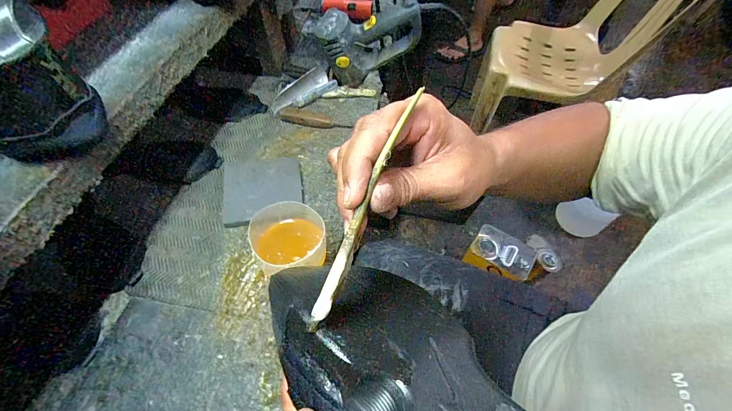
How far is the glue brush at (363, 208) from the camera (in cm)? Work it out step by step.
Opposite edges: (418, 89), (314, 331)
Real span across the line of sight ≈ 14.4 cm
Apparent span = √((418 - 314)² + (331 - 89)²) = 263 px
Focal length ≈ 330 px
Distance from the camera = focal length × real span / apparent span = 330 × 14.4 / 263 = 18.1 cm
